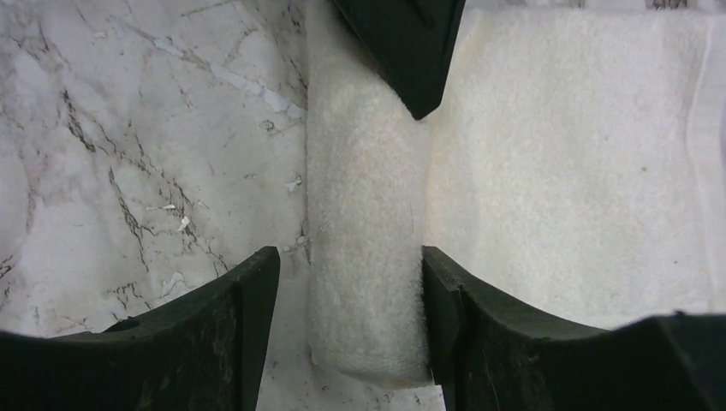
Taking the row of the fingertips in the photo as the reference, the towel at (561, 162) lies above it.
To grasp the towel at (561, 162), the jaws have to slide right.
